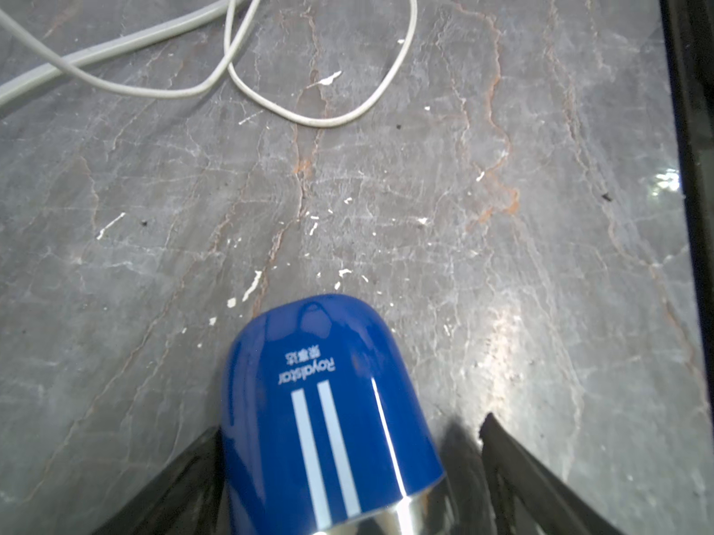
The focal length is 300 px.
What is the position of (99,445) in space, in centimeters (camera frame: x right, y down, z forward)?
(-8.7, 5.7, 9.9)

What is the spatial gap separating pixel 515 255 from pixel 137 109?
20.8 cm

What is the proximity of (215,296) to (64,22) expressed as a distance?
0.739 ft

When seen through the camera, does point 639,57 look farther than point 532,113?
Yes

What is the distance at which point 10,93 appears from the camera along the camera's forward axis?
0.507ft

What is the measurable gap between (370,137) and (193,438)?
145 millimetres

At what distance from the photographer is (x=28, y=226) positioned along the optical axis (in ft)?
0.437

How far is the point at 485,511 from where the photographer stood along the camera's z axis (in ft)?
0.309

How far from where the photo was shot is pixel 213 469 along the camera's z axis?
84 mm

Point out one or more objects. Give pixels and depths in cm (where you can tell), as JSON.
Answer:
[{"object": "grey veined desk", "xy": [110, 277], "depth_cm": 12.4}, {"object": "white cable", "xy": [320, 121]}]

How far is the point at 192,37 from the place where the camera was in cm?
19.1

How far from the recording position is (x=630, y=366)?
113 millimetres

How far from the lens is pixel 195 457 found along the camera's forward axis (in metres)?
0.077

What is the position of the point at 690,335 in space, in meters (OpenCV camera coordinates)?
(0.129, 0.024, 0.118)

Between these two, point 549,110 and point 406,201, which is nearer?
point 406,201

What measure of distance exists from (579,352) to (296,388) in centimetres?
10.6

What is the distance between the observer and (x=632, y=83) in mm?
176

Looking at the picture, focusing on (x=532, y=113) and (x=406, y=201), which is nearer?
(x=406, y=201)
